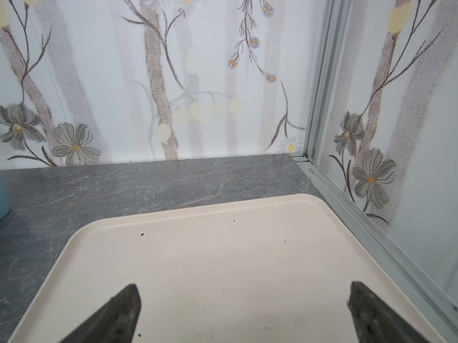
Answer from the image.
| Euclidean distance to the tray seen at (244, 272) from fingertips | 17.1 centimetres |
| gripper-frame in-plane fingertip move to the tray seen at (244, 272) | right: 0.3 centimetres / down: 12.5 centimetres |
